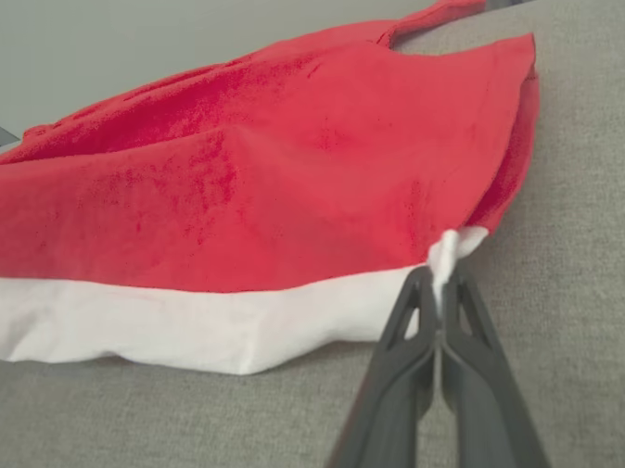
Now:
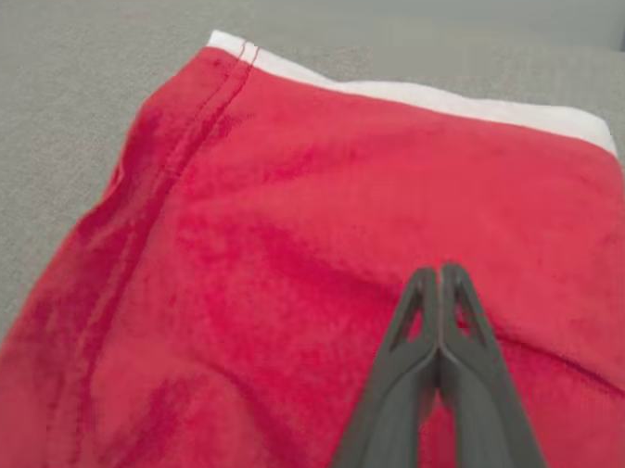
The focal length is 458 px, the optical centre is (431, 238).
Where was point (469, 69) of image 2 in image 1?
hidden
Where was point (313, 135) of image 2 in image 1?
[9, 220]
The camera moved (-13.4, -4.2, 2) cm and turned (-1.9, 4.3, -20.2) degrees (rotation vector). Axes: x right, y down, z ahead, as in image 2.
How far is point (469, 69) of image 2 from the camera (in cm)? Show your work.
Same point in image 1: hidden, so can't triangulate
Estimated depth ≈ 25.3 cm
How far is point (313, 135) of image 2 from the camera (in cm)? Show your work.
Same point in image 1: (9, 220)
Lens distortion: too large to triangulate
Estimated depth ≈ 14.9 cm
